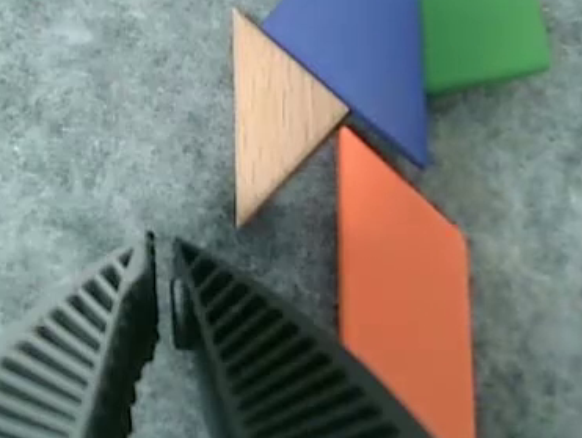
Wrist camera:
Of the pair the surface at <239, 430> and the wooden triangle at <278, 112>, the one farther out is the wooden triangle at <278, 112>.
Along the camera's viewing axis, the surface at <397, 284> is 12.6 cm out.
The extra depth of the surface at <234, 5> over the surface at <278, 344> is 4.4 cm.
